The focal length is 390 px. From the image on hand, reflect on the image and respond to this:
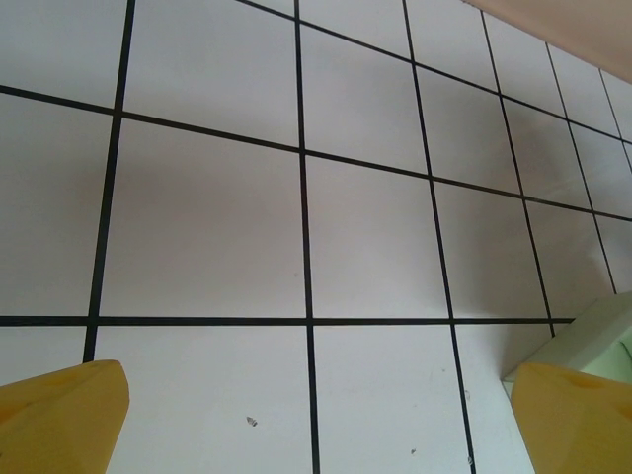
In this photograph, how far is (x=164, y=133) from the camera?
0.648 feet

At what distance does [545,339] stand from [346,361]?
0.17 meters

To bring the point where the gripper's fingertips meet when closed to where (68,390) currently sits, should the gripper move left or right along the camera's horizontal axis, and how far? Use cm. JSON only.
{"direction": "left", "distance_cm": 4.9}

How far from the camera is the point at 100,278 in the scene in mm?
166

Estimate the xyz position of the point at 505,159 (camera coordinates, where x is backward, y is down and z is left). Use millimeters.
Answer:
(-324, -66, -159)

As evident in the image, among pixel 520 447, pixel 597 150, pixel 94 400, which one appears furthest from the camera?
pixel 597 150

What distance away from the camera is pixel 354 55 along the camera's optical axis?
0.28 meters

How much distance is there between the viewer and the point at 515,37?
0.39m

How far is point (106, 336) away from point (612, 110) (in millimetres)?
552

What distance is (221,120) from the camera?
215 millimetres

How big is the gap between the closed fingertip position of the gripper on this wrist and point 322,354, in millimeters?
111

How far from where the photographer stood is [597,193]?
1.237 ft

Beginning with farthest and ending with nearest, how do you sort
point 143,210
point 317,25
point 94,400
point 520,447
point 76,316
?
point 317,25 → point 520,447 → point 143,210 → point 76,316 → point 94,400

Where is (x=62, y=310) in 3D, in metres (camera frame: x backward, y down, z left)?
(-0.157, 0.029, 0.102)

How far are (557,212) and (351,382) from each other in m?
0.25

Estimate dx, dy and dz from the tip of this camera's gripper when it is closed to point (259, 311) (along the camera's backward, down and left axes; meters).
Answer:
(-0.099, 0.002, 0.029)

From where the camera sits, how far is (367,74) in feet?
0.91

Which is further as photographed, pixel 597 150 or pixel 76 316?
pixel 597 150

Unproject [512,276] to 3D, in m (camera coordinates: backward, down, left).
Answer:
(-0.285, 0.027, -0.145)

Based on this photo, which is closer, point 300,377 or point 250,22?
point 300,377

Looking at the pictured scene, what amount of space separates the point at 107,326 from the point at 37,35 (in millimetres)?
142

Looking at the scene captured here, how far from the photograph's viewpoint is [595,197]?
1.225ft

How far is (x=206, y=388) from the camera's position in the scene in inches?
6.78

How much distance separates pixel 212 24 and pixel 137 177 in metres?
0.11

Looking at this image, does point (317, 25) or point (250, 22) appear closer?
point (250, 22)

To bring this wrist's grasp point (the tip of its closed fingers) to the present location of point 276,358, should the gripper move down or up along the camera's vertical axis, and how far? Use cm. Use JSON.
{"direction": "down", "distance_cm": 2.4}

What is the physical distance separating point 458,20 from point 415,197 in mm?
204
